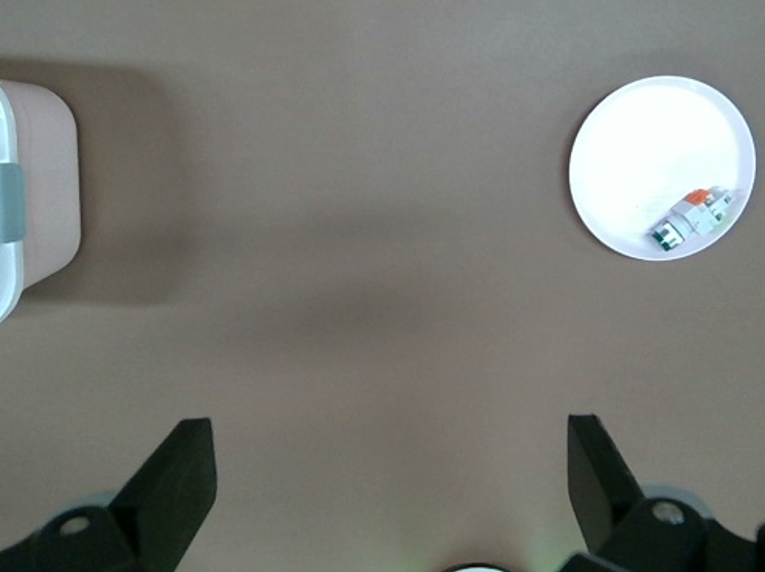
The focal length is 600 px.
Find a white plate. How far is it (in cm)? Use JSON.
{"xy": [666, 137], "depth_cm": 60.2}
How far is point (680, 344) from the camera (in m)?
0.642
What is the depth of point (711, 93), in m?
0.586
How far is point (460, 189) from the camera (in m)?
0.623
